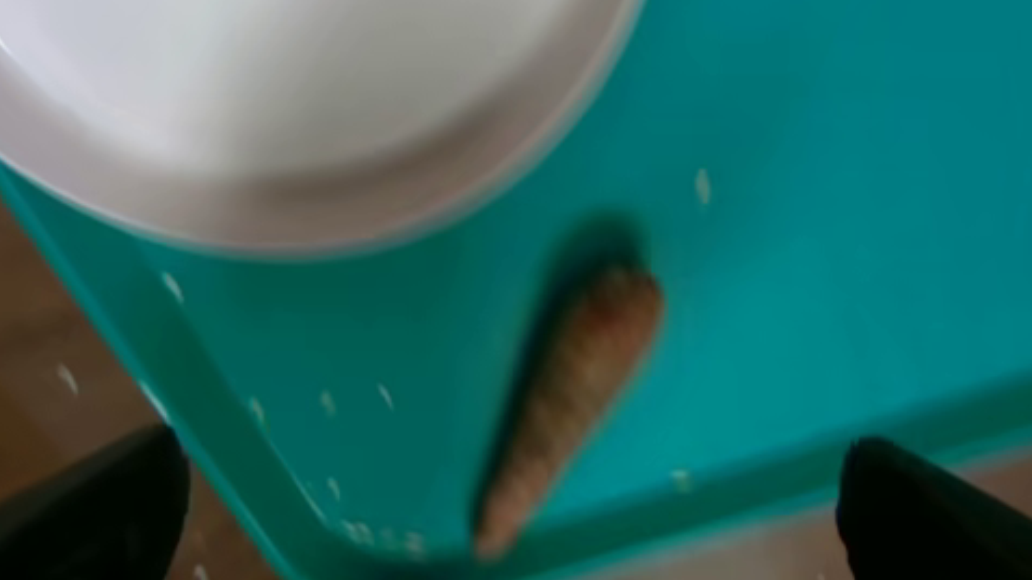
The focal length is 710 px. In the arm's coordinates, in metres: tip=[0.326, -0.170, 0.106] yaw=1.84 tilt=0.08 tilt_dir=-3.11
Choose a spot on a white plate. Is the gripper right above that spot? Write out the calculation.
White plate: pixel (265, 24)
Where the gripper would land: (505, 188)
Offset right in the image: about -0.058 m
Offset up in the image: about 0.045 m
Image right, in the arm's axes = (cos(yaw), sin(yaw)) = (cos(1.84), sin(1.84)) = (-0.266, 0.964)
Image up, in the arm's axes = (-sin(yaw), cos(yaw)) = (-0.964, -0.266)
Move = offset right * image right + offset up * image up = -0.058 * (-0.266, 0.964) + 0.045 * (-0.964, -0.266) = (-0.028, -0.068) m
New position = tip + move = (0.326, -0.170) + (-0.028, -0.068) = (0.298, -0.238) m
Distance to move = sqrt((-0.028)^2 + (-0.068)^2) = 0.074 m
Lined up (within 0.02 m)? 0.074 >= 0.02, so no
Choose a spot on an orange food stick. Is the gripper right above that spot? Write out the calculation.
Orange food stick: pixel (606, 330)
Where the gripper would land: (505, 188)
Offset right in the image: about 0.029 m
Offset up in the image: about -0.037 m
Image right, in the arm's axes = (cos(yaw), sin(yaw)) = (cos(1.84), sin(1.84)) = (-0.266, 0.964)
Image up, in the arm's axes = (-sin(yaw), cos(yaw)) = (-0.964, -0.266)
Move = offset right * image right + offset up * image up = 0.029 * (-0.266, 0.964) + (-0.037) * (-0.964, -0.266) = (0.028, 0.038) m
New position = tip + move = (0.326, -0.170) + (0.028, 0.038) = (0.354, -0.132) m
Distance to move = sqrt(0.028^2 + 0.038^2) = 0.047 m
Lined up (within 0.02 m)? 0.047 >= 0.02, so no
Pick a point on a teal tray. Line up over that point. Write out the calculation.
Teal tray: pixel (855, 68)
Where the gripper would land: (505, 188)
Offset right in the image: about 0.094 m
Offset up in the image: about 0.034 m
Image right, in the arm's axes = (cos(yaw), sin(yaw)) = (cos(1.84), sin(1.84)) = (-0.266, 0.964)
Image up, in the arm's axes = (-sin(yaw), cos(yaw)) = (-0.964, -0.266)
Move = offset right * image right + offset up * image up = 0.094 * (-0.266, 0.964) + 0.034 * (-0.964, -0.266) = (-0.058, 0.082) m
New position = tip + move = (0.326, -0.170) + (-0.058, 0.082) = (0.268, -0.088) m
Distance to move = sqrt((-0.058)^2 + 0.082^2) = 0.100 m
Already lined up (within 0.02 m)? 0.100 >= 0.02, so no
